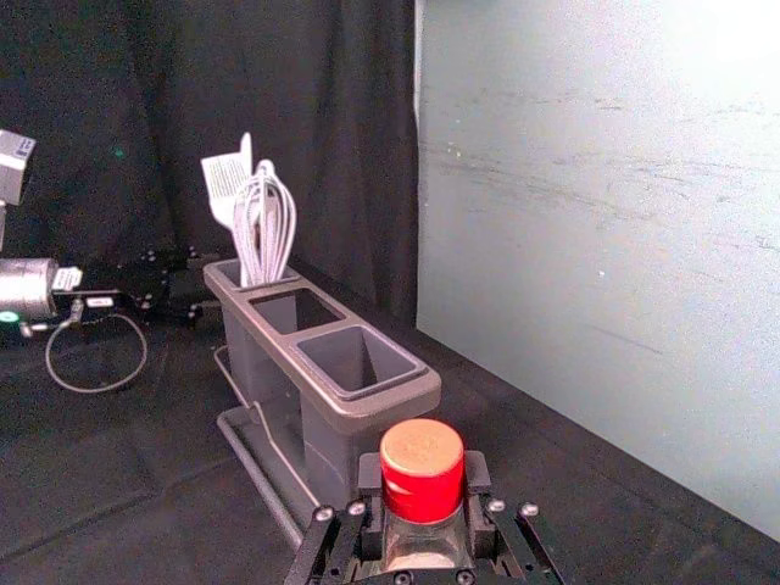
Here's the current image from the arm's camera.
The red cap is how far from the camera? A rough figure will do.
Approximately 14 centimeters.
